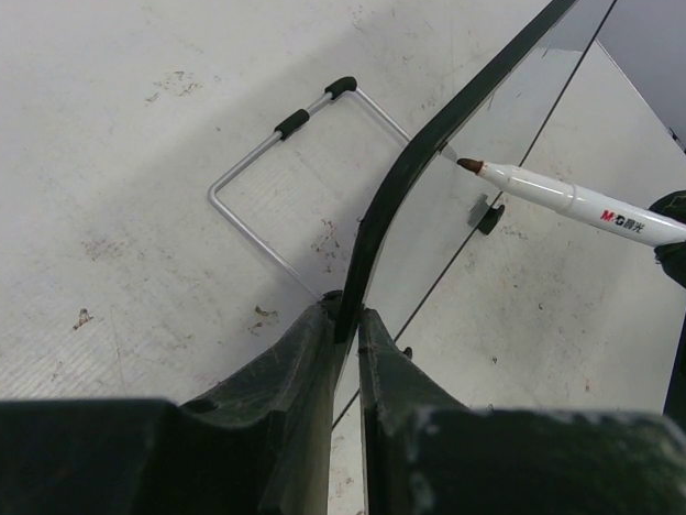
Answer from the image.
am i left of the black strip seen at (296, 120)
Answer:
No.
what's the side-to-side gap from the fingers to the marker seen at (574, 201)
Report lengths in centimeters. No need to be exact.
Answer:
Right 7 centimeters.
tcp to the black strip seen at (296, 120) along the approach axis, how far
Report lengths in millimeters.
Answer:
Approximately 210 millimeters.
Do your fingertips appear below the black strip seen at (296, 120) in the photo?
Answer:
Yes.
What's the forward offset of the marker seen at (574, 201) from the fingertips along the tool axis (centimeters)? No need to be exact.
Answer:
Approximately 2 centimeters.
